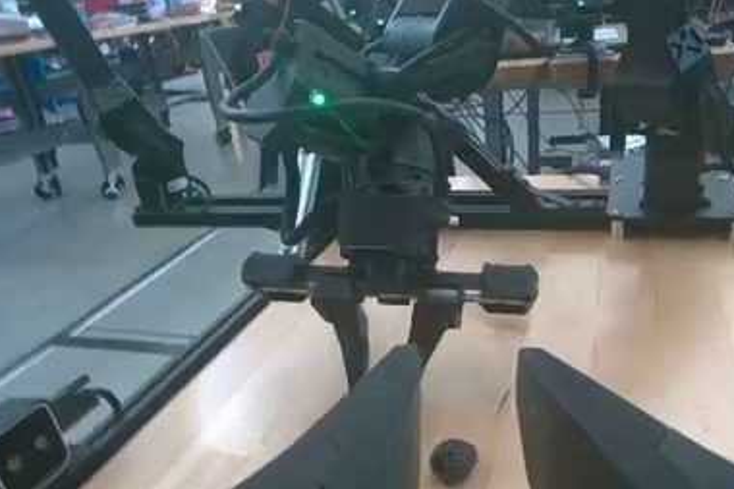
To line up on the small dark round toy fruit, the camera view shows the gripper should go down.
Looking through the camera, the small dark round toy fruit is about 13.0 inches away.
